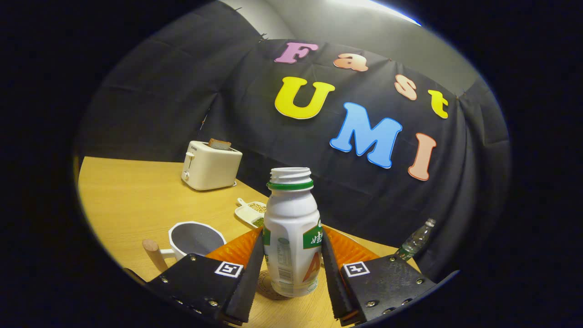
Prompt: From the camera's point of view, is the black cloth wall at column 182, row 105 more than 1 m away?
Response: No

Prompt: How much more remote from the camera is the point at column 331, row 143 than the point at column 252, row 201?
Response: ~0.160 m

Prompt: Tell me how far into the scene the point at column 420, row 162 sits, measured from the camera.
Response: ~0.548 m

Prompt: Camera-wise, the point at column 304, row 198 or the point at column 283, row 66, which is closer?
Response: The point at column 304, row 198

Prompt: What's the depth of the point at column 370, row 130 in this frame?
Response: ~0.598 m

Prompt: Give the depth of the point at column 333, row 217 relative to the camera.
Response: ~0.672 m

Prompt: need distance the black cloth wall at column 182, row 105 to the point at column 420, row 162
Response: ~1.241 m

